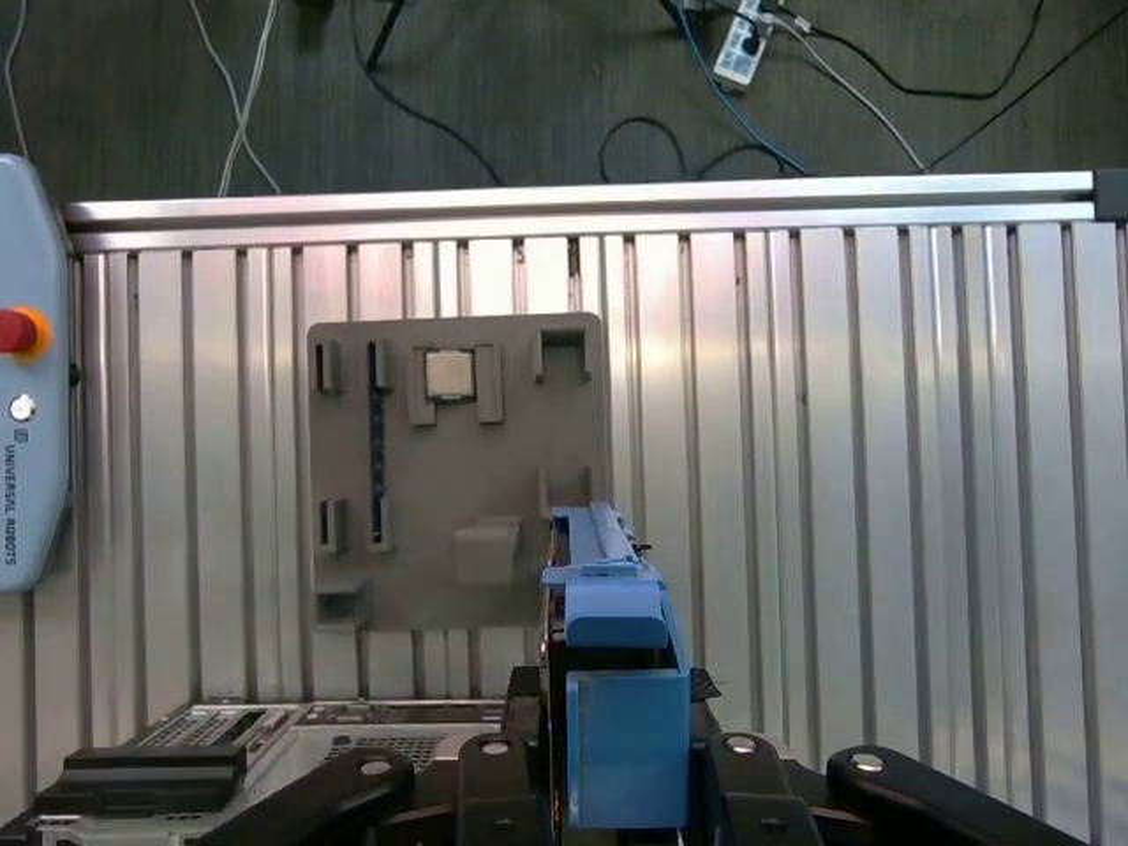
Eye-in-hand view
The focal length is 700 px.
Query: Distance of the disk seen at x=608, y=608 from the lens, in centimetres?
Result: Its depth is about 12.8 cm.
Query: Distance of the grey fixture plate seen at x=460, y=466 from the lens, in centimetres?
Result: Its depth is about 48.9 cm.
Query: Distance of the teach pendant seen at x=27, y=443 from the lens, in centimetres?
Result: Its depth is about 46.3 cm.
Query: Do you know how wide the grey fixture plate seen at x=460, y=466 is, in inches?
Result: Looks like 8.2 in.
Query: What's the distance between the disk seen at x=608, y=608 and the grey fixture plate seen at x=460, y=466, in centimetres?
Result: roughly 37.0 cm
